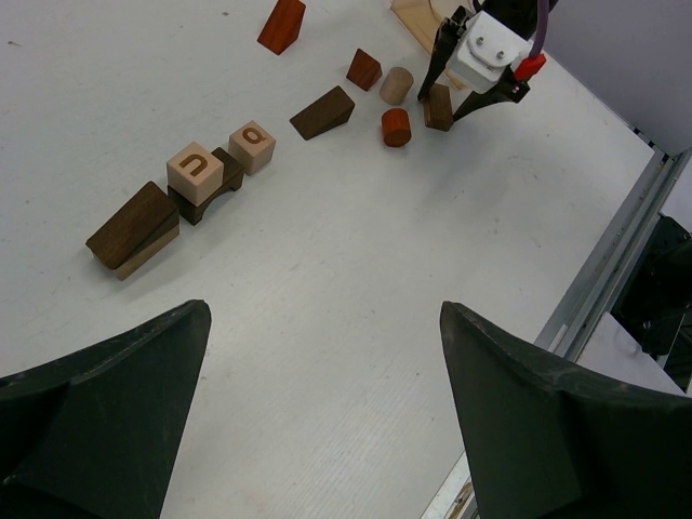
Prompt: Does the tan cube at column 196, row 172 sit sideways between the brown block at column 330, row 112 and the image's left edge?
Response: yes

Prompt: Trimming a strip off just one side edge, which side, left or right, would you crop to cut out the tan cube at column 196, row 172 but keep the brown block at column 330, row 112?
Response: left

